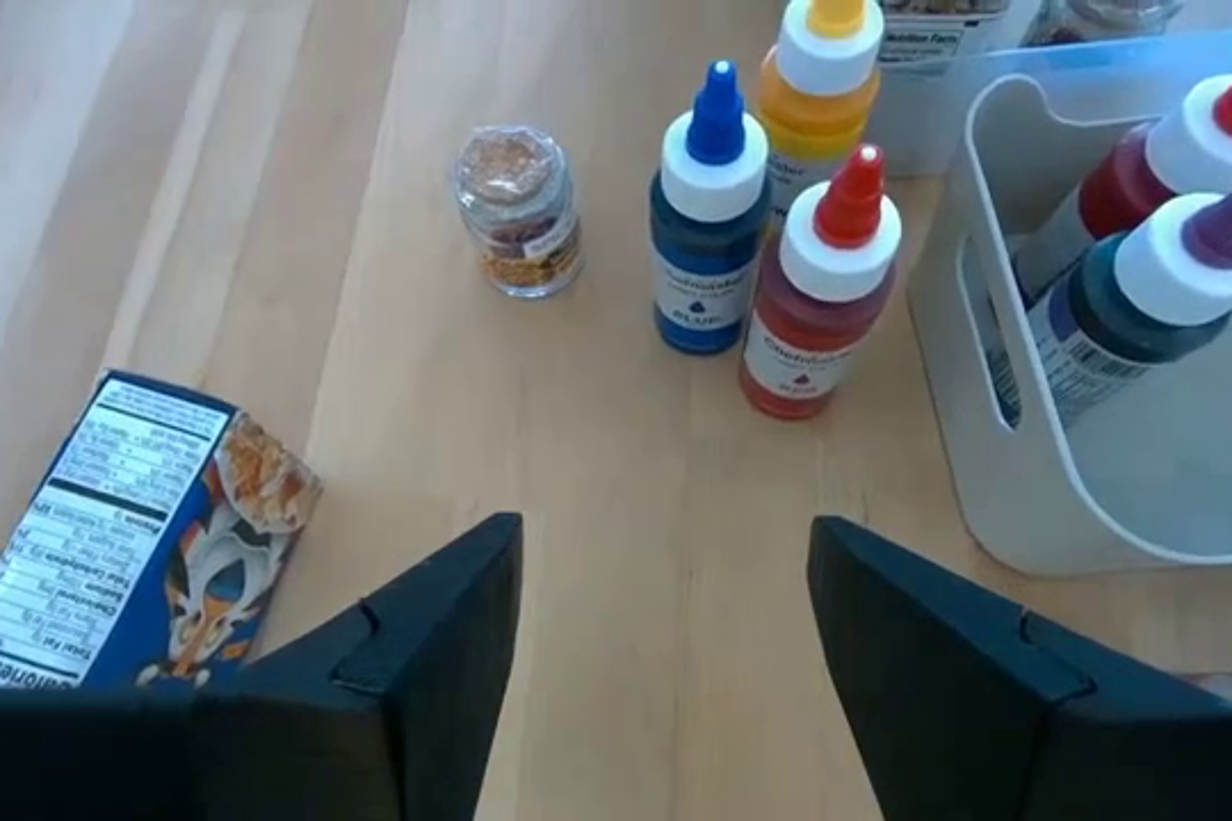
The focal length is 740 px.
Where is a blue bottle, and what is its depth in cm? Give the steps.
Pixel: (712, 185)
Opposite edges: (651, 207), (767, 207)
Span in the image = 767 - 651 = 116 px
Actual span: about 3.2 cm
Depth = focal length * actual span / span in the image = 740 * 3.2 / 116 = 20.4 cm
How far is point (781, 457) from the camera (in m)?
0.258
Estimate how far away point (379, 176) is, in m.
0.313
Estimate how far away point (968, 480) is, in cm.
23.4
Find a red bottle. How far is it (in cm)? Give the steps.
Pixel: (824, 286)
Opposite edges: (773, 254), (879, 312)
Span in the image = sqrt((879 - 773)^2 + (312 - 254)^2) = 121 px
Actual span: about 3.2 cm
Depth = focal length * actual span / span in the image = 740 * 3.2 / 121 = 19.6 cm
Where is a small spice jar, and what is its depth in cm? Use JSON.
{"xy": [514, 183], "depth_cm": 23.8}
